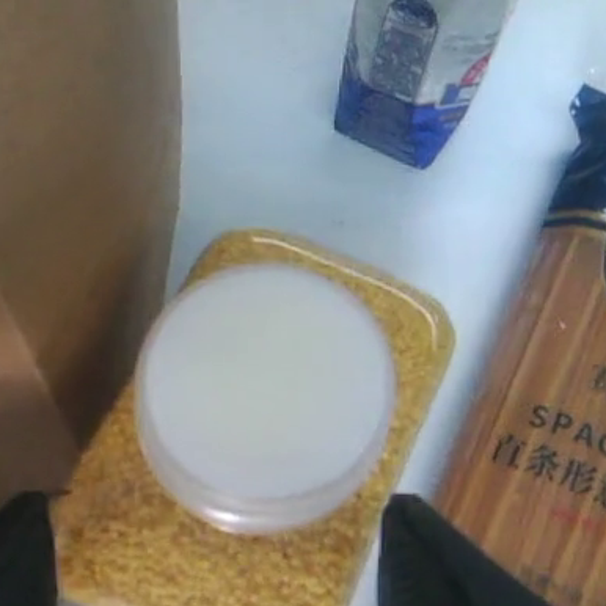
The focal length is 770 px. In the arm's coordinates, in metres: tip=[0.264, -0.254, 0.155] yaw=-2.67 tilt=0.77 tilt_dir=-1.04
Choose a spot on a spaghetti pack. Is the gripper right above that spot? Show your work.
Spaghetti pack: at (605, 441)
Spot straight below the gripper: (223, 555)
Error right in the picture ≈ 0.111 m
Error up in the picture ≈ 0.049 m
Picture right, in the arm's axes = (cos(yaw), sin(yaw)) = (cos(-2.67), sin(-2.67)) = (-0.891, -0.454)
Picture up, in the arm's axes = (-sin(yaw), cos(yaw)) = (0.454, -0.891)
Move = error right × picture right + error up × picture up = 0.111 × (-0.891, -0.454) + 0.049 × (0.454, -0.891) = (-0.077, -0.094) m
Goal = tip + move = (0.264, -0.254) + (-0.077, -0.094) = (0.187, -0.348) m
Length of the move = √((-0.077)² + (-0.094)²) = 0.122 m
Lined up (within 0.02 m)? 0.122 ≥ 0.02, so no
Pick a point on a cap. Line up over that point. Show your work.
Cap: at (267, 394)
Spot straight below the gripper: (223, 555)
Error right in the picture ≈ 0.007 m
Error up in the picture ≈ 0.021 m
Picture right, in the arm's axes = (cos(yaw), sin(yaw)) = (cos(-2.67), sin(-2.67)) = (-0.891, -0.454)
Picture up, in the arm's axes = (-sin(yaw), cos(yaw)) = (0.454, -0.891)
Move = error right × picture right + error up × picture up = 0.007 × (-0.891, -0.454) + 0.021 × (0.454, -0.891) = (0.003, -0.022) m
Goal = tip + move = (0.264, -0.254) + (0.003, -0.022) = (0.267, -0.276) m
Length of the move = √(0.003² + (-0.022)²) = 0.022 m
Lined up already (within 0.02 m)? 0.022 ≥ 0.02, so no
